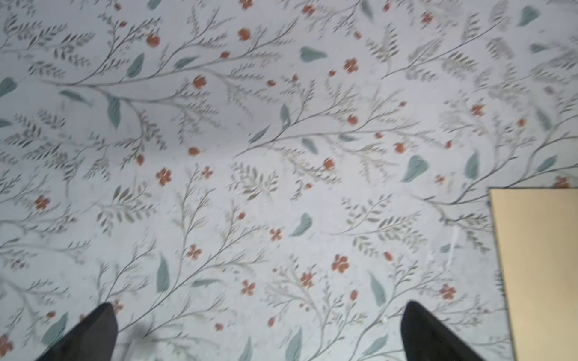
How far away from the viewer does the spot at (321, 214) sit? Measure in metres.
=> Maybe 0.303 m.
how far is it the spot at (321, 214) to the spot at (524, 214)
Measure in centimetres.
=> It comes to 20.3 cm.
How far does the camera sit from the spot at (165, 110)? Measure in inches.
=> 11.8 in.
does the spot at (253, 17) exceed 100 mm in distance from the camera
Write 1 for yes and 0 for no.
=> 1
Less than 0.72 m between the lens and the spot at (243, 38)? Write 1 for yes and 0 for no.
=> 1
